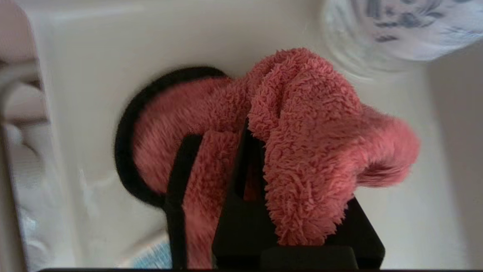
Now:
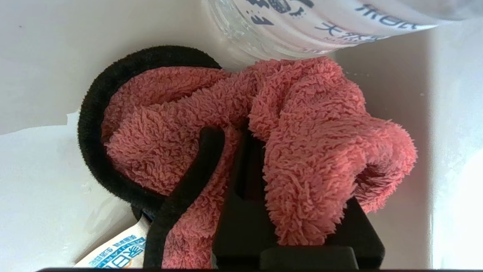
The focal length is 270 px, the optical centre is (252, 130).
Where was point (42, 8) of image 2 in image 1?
[199, 44]
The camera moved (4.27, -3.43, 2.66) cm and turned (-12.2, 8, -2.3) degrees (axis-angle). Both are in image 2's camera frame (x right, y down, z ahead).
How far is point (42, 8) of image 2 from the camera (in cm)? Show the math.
In image 1: (199, 44)
Lens distortion: small
With the camera's turn undone = (199, 44) rotated by (12.2, -8, 2.3) degrees = (156, -34)
Disparity in x = 156 - 42 = 114 px
Pixels from centre = 156 - 252 = -96 px
Depth = (focal length * move right - pixels from centre * move ahead) / disparity = (270 * 4.27 - (-96) * 2.66) / 114 = (1152.9 - (-255.36)) / 114 = 1408.26 / 114 = 12.4 cm
